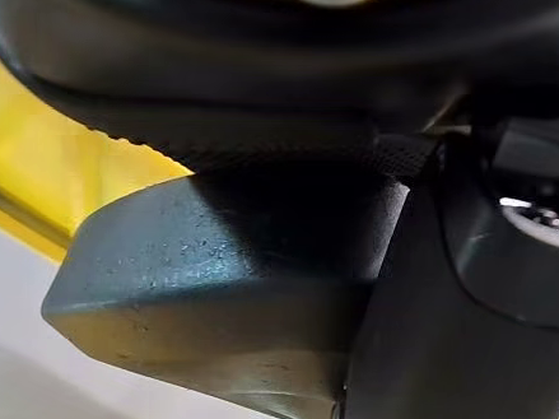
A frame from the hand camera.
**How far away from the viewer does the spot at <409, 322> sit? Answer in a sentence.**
The distance from the camera to the spot at <409, 322> is 2.5 inches.

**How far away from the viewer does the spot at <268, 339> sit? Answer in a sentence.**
The distance from the camera to the spot at <268, 339> is 3.4 inches.

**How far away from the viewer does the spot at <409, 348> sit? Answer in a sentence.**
The distance from the camera to the spot at <409, 348> is 2.5 inches.

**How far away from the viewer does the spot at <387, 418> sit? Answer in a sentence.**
The distance from the camera to the spot at <387, 418> is 2.7 inches.

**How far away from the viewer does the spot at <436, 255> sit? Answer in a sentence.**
The distance from the camera to the spot at <436, 255> is 2.3 inches.

